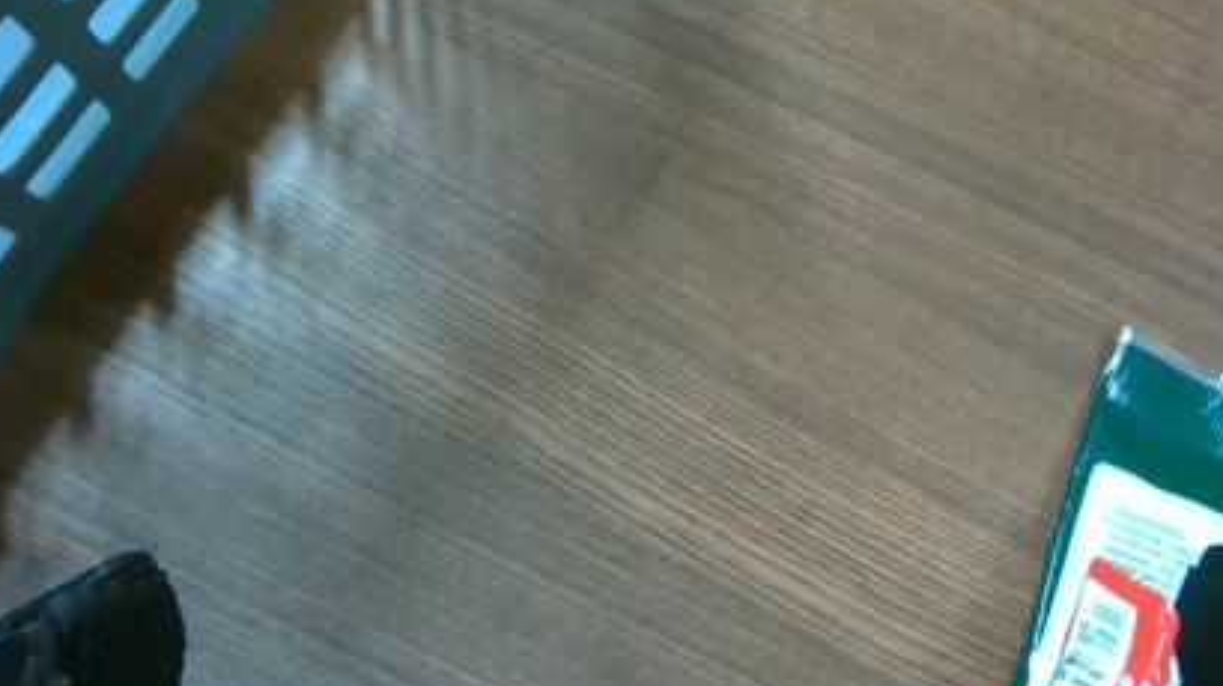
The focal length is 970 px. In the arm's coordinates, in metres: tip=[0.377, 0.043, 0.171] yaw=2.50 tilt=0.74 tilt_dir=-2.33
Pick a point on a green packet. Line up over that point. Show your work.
Green packet: at (1215, 466)
Where the gripper would land: (610, 566)
Offset right in the picture ~ 0.183 m
Offset up in the picture ~ 0.029 m
Picture right, in the arm's axes = (cos(yaw), sin(yaw)) = (cos(2.50), sin(2.50)) = (-0.801, 0.598)
Picture up, in the arm's axes = (-sin(yaw), cos(yaw)) = (-0.598, -0.801)
Move = offset right * picture right + offset up * picture up = 0.183 * (-0.801, 0.598) + 0.029 * (-0.598, -0.801) = (-0.164, 0.086) m
New position = tip + move = (0.377, 0.043) + (-0.164, 0.086) = (0.213, 0.129) m
Distance to move = sqrt((-0.164)**2 + 0.086**2) = 0.185 m
Already lined up (within 0.02 m)? 0.185 >= 0.02, so no
